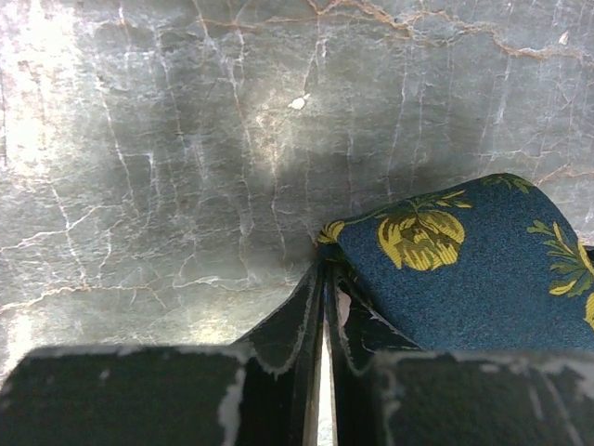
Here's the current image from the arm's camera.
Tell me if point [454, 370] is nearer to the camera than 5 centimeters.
yes
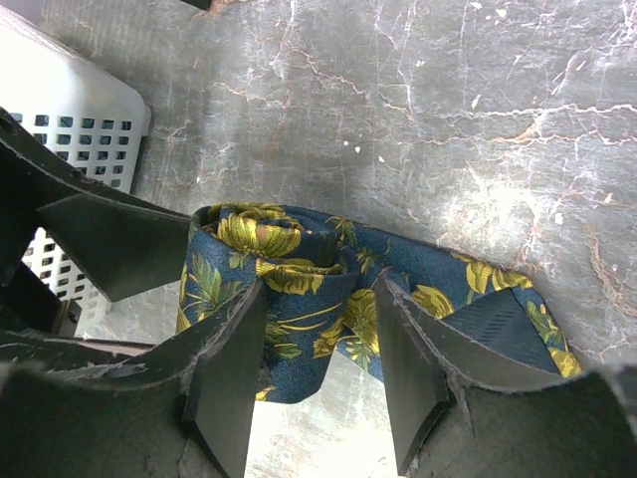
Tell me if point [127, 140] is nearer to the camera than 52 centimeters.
yes
